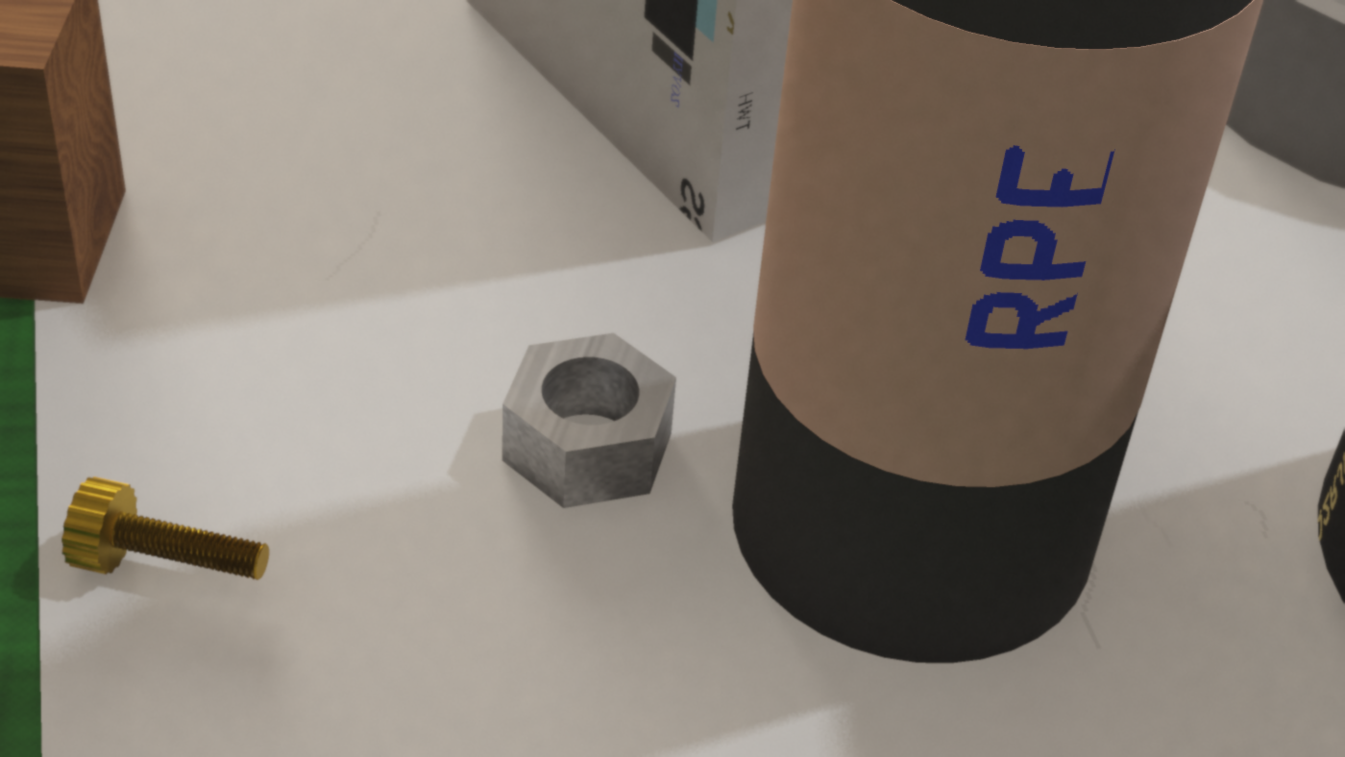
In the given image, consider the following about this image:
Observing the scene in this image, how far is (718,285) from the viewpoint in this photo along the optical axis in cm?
39.1

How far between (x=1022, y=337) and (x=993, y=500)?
0.032 metres

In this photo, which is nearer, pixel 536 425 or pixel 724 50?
pixel 536 425

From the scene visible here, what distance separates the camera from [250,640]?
0.324m

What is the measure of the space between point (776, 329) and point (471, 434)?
0.242ft

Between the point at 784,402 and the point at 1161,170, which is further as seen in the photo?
the point at 784,402

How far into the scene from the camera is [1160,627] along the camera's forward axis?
0.337 metres

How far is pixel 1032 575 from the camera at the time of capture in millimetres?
320

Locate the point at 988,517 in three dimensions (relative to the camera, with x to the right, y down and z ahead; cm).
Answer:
(4.6, 2.0, 30.6)

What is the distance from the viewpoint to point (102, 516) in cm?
32.2

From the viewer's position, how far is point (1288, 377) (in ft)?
1.256

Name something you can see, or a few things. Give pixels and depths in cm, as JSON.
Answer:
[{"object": "bolt", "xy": [121, 529], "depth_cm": 32.6}]

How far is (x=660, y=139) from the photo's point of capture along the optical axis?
40.1cm

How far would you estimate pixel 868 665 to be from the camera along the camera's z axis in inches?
12.92

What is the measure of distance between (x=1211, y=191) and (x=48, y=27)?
22.3cm

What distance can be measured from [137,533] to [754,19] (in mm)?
136

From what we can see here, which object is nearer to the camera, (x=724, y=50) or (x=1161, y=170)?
(x=1161, y=170)

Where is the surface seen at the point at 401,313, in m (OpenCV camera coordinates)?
(-0.049, -0.012, 0.380)
